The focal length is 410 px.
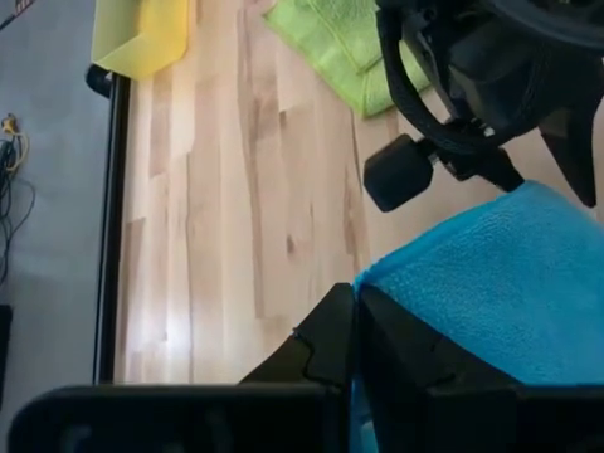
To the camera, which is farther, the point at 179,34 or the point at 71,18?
the point at 71,18

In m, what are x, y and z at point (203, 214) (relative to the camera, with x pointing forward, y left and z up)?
(0.493, 0.118, 0.014)

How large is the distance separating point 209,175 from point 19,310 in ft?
8.202

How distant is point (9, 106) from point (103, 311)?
3214 mm

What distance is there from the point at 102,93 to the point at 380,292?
690 mm

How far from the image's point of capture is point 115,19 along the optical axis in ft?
1.995

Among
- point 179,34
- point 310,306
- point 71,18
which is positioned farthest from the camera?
point 71,18

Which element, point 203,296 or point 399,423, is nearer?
point 399,423

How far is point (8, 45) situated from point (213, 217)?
374.0 centimetres

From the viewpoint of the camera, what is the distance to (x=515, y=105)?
176 mm

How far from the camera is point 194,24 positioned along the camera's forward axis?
22.96 inches

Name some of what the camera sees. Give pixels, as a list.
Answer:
- turquoise towel [384,287]

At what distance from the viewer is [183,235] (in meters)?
0.504

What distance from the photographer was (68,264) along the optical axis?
2.218m

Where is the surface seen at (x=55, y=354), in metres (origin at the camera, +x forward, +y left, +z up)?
(2.130, 1.268, -0.660)

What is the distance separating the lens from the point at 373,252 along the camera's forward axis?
0.363m

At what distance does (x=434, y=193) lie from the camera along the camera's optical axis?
0.344m

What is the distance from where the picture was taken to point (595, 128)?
0.945 feet
